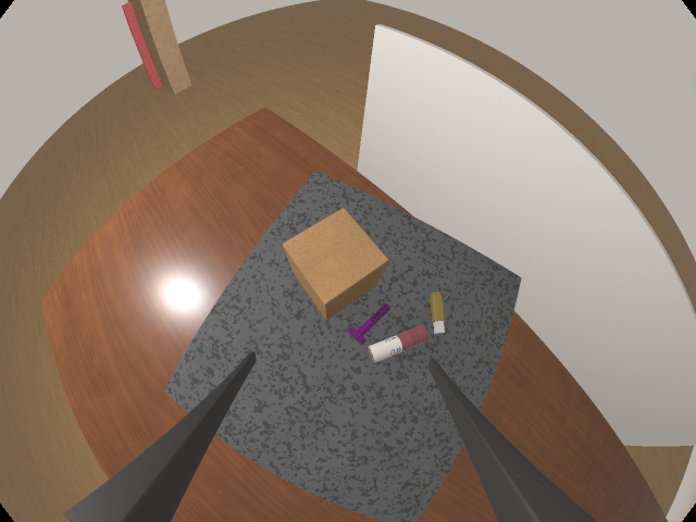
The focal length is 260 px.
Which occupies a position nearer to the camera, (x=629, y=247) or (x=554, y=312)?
(x=629, y=247)

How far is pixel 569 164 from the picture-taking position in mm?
390

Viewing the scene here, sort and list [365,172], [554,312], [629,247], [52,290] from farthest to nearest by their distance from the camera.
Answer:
[365,172] → [554,312] → [629,247] → [52,290]

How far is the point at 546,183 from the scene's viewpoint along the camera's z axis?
1.527 feet

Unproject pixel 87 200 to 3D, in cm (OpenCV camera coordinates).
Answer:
(-191.1, -44.3, 122.2)

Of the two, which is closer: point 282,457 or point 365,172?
point 282,457

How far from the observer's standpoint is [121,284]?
0.309 meters

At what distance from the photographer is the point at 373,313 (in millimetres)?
320

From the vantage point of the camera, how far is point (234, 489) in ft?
0.710

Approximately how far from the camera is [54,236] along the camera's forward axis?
1.093m

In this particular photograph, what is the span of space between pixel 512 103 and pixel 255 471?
759 millimetres

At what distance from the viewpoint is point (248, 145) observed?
0.426 meters

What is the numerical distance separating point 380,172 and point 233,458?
0.930 m

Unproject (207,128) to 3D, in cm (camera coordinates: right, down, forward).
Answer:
(-97.0, -91.0, 148.0)

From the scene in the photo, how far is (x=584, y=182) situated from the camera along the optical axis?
381mm

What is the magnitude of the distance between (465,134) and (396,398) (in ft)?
1.967

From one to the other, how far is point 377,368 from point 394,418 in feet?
0.216
